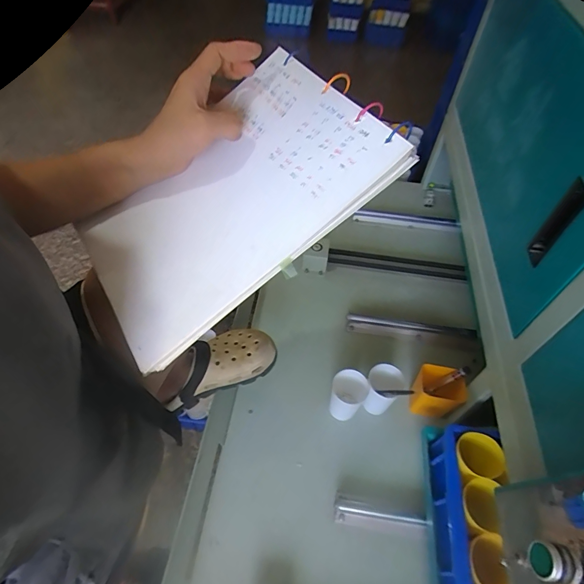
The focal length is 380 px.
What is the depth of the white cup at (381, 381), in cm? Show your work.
Edges: (382, 363), (382, 414)
Real size ≈ 9.5 cm
Apparent size = 414 - 363 = 51 px
Depth = focal length · real size / apparent size = 380 · 9.5 / 51 = 70.8 cm
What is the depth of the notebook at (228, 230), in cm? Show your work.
Edges: (136, 365), (409, 142)
Real size ≈ 33.3 cm
Apparent size = √((409 - 136)² + (365 - 142)²) = 353 px
Depth = focal length · real size / apparent size = 380 · 33.3 / 353 = 35.8 cm
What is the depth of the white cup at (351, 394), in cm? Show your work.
Edges: (347, 368), (347, 420)
Real size ≈ 9.5 cm
Apparent size = 420 - 368 = 52 px
Depth = focal length · real size / apparent size = 380 · 9.5 / 52 = 69.4 cm
